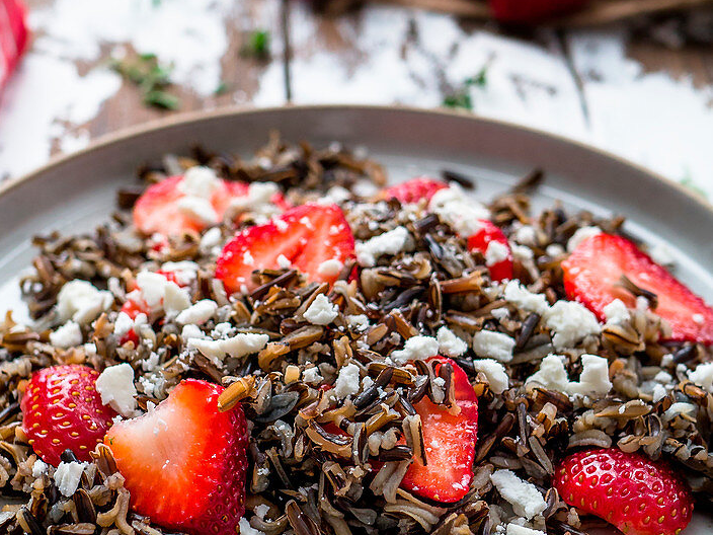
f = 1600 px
approx. length of the crumbled feta cheese at (224, 344) (inches): 0.7
straight-line distance the sliced strawberry at (186, 462) to the crumbled feta cheese at (224, 344) (inches): 1.2
depth of the crumbled feta cheese at (224, 344) (inches): 14.4
